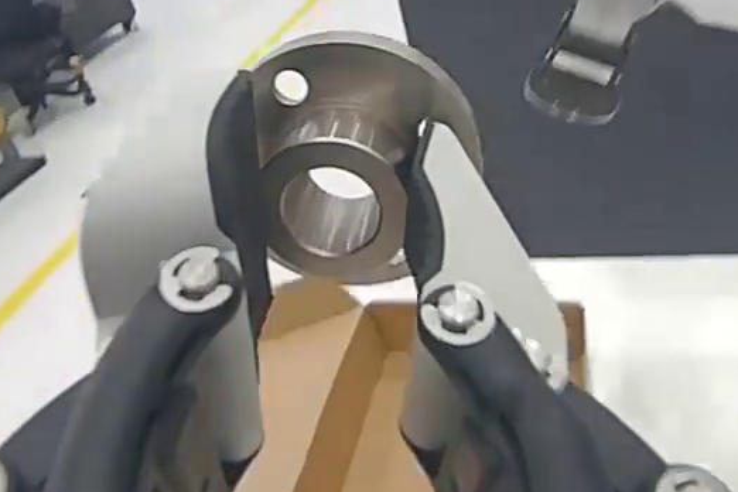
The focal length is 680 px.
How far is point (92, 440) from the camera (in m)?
0.07
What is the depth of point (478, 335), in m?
0.08
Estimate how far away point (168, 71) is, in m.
4.02
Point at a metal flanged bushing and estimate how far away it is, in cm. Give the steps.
Position in the image: (345, 106)
Endpoints: (356, 35), (383, 281)
Span in pixels = √((383 - 356)² + (281 - 35)²) = 247 px
True span ≈ 4.8 cm
Depth = focal length · true span / span in pixels = 680 · 4.8 / 247 = 13.2 cm
